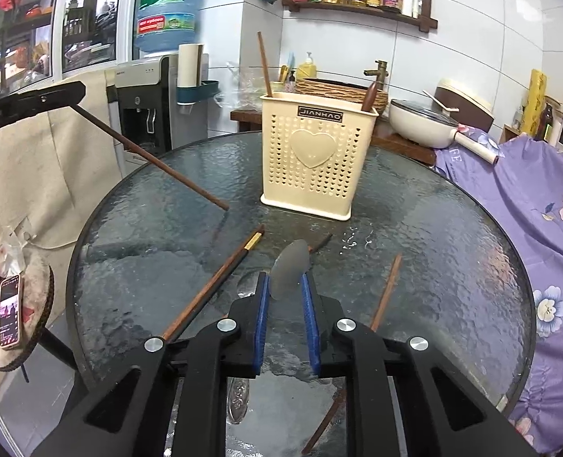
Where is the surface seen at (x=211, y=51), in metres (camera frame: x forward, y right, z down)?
(0.787, -0.300, -0.748)

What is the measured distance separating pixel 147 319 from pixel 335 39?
131.8 cm

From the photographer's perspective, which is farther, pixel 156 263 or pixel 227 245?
pixel 227 245

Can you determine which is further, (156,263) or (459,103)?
(459,103)

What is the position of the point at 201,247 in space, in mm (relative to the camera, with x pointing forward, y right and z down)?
(278, -96, 23)

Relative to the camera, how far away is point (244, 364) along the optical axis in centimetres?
6.6

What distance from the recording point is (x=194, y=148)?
1.725 feet

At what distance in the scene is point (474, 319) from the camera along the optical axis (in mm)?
202

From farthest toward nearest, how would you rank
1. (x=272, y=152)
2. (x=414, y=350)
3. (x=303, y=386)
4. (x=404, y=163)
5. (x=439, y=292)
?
(x=404, y=163) → (x=272, y=152) → (x=439, y=292) → (x=303, y=386) → (x=414, y=350)

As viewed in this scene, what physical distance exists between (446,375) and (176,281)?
245 millimetres

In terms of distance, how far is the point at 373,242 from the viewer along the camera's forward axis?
12.03 inches

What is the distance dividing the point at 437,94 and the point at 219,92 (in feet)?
3.13

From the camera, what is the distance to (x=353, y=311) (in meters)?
0.22

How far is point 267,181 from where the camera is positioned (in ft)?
1.10

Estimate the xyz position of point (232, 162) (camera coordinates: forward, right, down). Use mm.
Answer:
(476, -102, -136)

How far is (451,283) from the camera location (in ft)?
0.81

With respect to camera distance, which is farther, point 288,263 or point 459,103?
point 459,103

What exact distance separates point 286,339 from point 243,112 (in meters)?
0.88

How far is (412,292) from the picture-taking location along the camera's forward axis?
24.0 centimetres

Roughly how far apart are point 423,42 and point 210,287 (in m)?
1.32

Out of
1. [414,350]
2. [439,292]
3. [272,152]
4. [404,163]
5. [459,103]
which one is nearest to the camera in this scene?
[414,350]

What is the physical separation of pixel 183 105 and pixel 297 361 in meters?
0.89

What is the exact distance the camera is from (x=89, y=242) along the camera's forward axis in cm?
25.9
